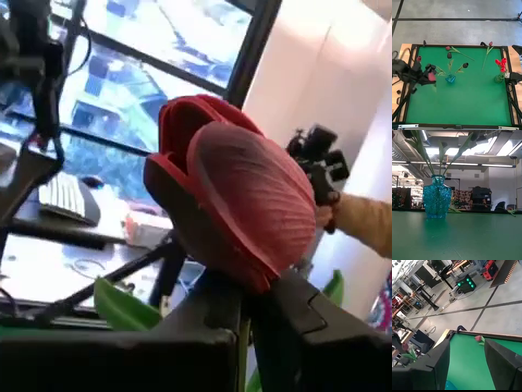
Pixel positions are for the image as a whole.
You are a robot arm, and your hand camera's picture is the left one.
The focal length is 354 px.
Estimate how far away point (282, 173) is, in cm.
9.2
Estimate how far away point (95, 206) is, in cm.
123.8
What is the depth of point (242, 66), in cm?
65.5
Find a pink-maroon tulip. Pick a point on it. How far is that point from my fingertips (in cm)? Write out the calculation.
Where the fingertips would meet: at (247, 261), depth ≈ 11.0 cm
Pink-maroon tulip: at (238, 201), depth ≈ 8.5 cm
Ahead = object depth - fingertip depth = 8.5 - 11.0 = -2.5 cm
Right of the fingertips ≈ -0.4 cm
Down from the fingertips ≈ -1.8 cm
Total distance = √(ahead² + right² + down²) = √((-2.5)² + (-0.4)² + (-1.8)²) = 3.1 cm
